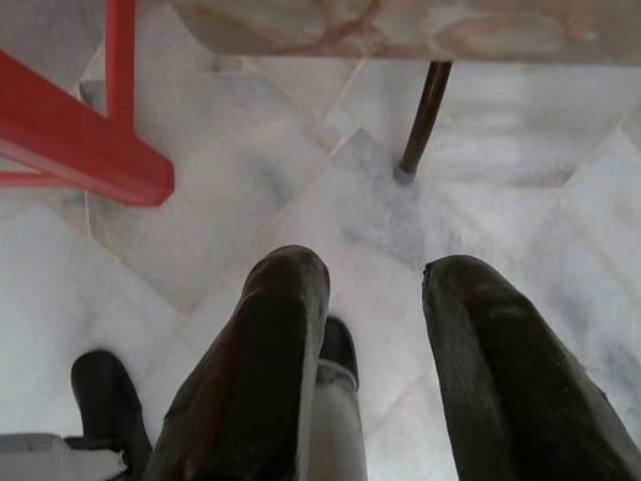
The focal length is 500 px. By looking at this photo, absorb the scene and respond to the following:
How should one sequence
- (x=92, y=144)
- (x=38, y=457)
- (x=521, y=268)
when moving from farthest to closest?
(x=521, y=268) > (x=92, y=144) > (x=38, y=457)

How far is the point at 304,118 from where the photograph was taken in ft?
2.21

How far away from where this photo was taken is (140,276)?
2.232 ft

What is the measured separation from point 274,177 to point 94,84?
0.28 meters

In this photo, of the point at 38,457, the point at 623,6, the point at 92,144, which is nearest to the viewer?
the point at 623,6

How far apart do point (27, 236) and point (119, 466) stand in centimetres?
32.8

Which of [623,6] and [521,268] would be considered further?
[521,268]

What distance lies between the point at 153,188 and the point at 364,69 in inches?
12.57

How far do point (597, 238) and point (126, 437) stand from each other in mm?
667

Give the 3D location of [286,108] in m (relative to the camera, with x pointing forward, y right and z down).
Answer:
(0.676, -0.047, -0.178)

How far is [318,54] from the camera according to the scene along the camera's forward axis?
16.14 inches

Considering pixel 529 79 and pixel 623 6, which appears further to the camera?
pixel 529 79

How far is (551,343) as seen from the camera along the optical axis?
0.07 metres

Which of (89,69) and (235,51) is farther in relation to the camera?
(89,69)

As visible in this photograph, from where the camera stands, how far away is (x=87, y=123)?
1.682 feet

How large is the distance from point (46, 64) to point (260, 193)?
0.35 metres

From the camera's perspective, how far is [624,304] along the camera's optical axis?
0.64 metres

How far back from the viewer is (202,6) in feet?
1.15

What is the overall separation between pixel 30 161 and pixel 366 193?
381mm

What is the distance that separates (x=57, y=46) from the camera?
70.4 cm

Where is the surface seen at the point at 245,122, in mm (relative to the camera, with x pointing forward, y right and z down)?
(680, -101, -160)

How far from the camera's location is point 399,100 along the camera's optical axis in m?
0.67

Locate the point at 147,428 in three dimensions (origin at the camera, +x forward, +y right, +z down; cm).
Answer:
(67.5, -23.1, 25.1)
